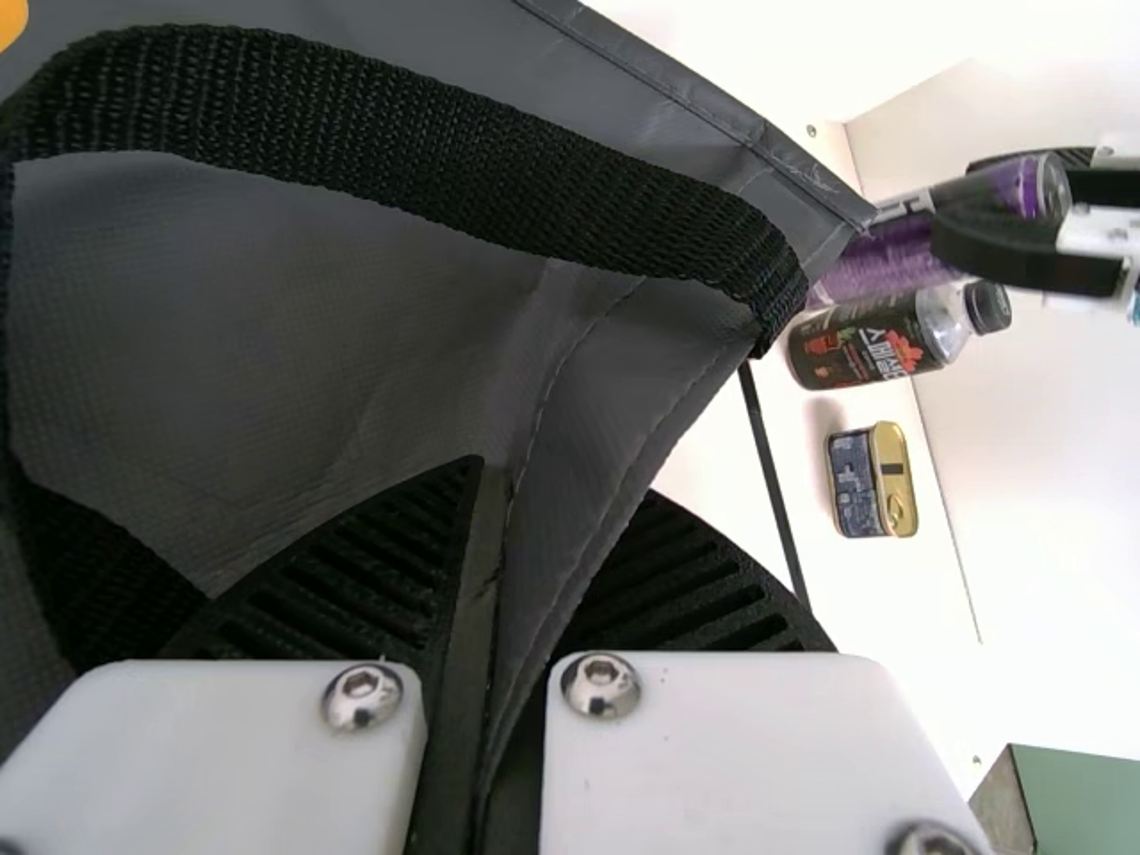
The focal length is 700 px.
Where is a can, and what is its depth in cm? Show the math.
Location: (873, 490)
Opposite edges: (862, 430), (879, 534)
Apparent size = √((879 - 862)² + (534 - 430)²) = 105 px
True size ≈ 8.6 cm
Depth = focal length · true size / apparent size = 700 · 8.6 / 105 = 57.3 cm
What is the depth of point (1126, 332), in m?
0.605
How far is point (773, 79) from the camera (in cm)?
62.7
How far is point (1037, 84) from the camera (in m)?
0.637
